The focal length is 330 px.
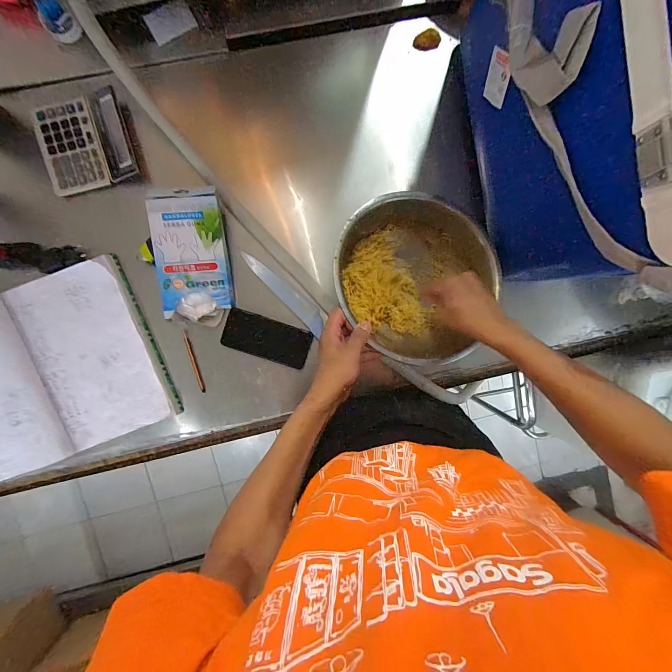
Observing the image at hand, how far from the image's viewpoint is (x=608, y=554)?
22.2 centimetres

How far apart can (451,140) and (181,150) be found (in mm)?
501

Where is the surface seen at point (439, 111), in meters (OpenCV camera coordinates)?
(0.195, -0.423, 0.616)

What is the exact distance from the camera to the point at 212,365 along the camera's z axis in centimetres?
60.9

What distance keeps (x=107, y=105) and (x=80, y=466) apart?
25.44 inches

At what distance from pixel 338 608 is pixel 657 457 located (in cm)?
34.9

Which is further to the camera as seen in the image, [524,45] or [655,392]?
[655,392]

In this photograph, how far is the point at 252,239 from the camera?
0.594 m

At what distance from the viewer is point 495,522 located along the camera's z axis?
270 millimetres

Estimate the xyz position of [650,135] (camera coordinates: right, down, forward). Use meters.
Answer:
(0.287, -0.183, 0.298)

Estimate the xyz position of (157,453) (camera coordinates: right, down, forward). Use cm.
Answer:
(-33.9, 22.4, 61.9)

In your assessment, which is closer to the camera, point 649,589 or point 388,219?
point 649,589

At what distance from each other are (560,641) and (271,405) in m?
0.508

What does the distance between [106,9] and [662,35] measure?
73.2 cm

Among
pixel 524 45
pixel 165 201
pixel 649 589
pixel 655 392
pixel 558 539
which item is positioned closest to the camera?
pixel 649 589

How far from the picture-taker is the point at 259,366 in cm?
62.0

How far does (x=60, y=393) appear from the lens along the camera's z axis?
0.582m

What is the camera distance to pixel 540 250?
0.629 metres

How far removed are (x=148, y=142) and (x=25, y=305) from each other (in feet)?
1.157

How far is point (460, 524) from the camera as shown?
0.276 meters

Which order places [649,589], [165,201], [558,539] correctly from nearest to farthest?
[649,589] < [558,539] < [165,201]

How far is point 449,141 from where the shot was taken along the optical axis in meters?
0.626

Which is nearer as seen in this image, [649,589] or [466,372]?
[649,589]
